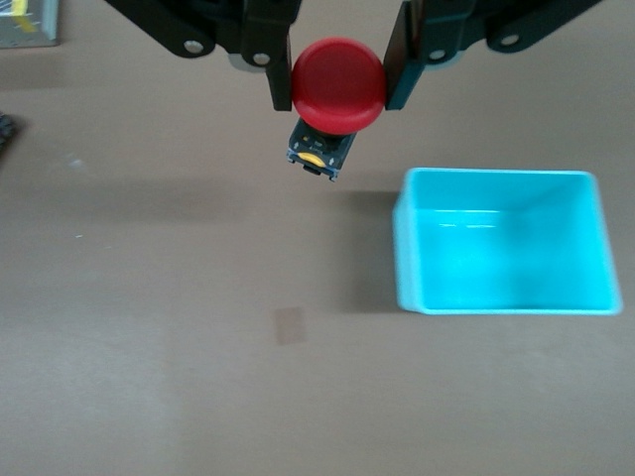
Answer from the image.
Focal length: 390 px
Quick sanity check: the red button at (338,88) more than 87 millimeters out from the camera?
yes
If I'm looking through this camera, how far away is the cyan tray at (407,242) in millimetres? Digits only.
296
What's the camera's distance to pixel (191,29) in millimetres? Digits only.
101
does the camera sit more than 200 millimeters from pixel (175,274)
yes
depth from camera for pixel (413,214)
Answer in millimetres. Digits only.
285
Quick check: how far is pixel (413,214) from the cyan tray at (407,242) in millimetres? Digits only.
24
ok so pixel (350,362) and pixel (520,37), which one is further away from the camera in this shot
pixel (350,362)
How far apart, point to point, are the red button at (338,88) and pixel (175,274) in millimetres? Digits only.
239
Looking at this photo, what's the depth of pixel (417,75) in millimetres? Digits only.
132
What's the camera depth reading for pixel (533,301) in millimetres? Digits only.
326
